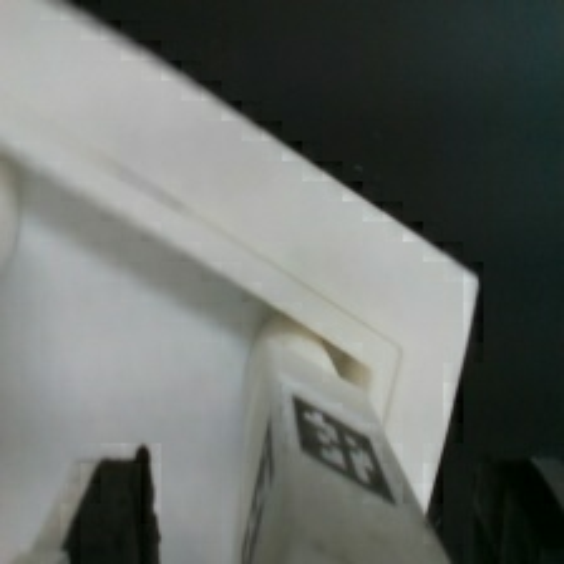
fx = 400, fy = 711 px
depth reading for point 51,119:
11.0 cm
direct distance point 217,502–point 28,174:
9.2 cm
point 308,245 vs point 524,248 nearer:
point 308,245
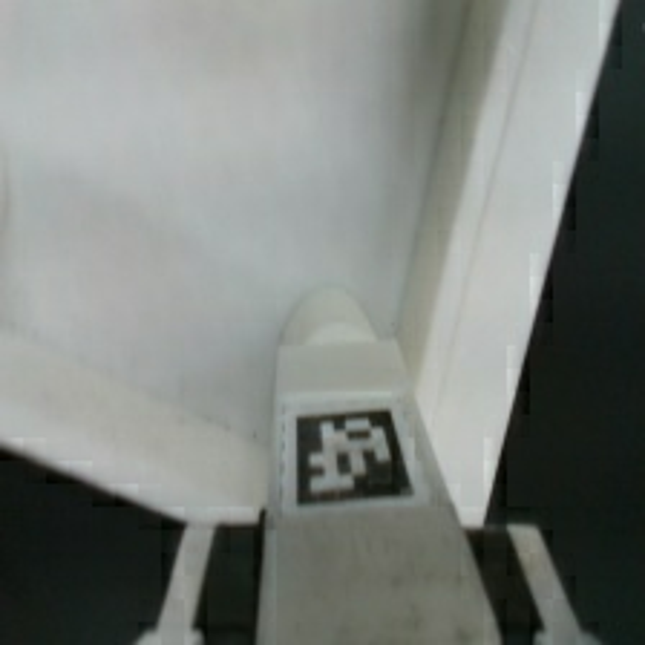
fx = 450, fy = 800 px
depth reading for point 611,424:
16.5 cm
direct distance point 168,214–point 542,188:
10.6 cm
